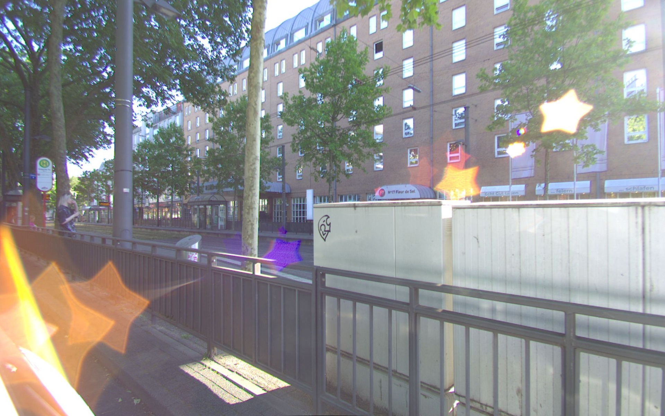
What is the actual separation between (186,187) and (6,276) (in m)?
30.7

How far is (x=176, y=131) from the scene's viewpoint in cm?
3963

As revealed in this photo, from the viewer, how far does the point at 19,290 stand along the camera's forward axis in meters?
6.84

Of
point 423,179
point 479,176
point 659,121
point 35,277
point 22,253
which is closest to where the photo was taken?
point 35,277

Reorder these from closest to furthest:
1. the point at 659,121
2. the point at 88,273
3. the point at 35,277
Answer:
the point at 88,273
the point at 35,277
the point at 659,121

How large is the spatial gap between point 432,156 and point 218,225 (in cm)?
1978

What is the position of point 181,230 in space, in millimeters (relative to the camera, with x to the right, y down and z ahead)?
(-14334, 2248, 33904)

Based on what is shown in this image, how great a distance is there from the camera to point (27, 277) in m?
7.71

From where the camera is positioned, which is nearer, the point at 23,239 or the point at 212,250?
the point at 23,239

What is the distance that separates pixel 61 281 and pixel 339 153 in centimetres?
1373

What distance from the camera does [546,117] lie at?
1246 cm

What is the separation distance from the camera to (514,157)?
26.0 meters

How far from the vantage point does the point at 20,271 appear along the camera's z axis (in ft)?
27.8

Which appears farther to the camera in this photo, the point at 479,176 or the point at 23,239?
the point at 479,176

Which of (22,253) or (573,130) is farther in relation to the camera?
(22,253)

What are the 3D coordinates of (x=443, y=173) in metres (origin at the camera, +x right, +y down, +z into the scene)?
(10.04, -2.83, 29.84)

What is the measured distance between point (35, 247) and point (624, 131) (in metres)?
30.2

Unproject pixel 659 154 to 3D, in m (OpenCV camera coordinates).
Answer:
(19.89, -3.03, 20.70)

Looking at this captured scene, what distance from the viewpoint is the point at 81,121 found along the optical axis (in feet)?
63.0

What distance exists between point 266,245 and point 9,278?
11.7 meters

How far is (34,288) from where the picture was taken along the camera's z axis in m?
6.47

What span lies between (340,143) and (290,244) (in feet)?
21.0

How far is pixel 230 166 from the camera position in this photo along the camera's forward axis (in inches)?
1084
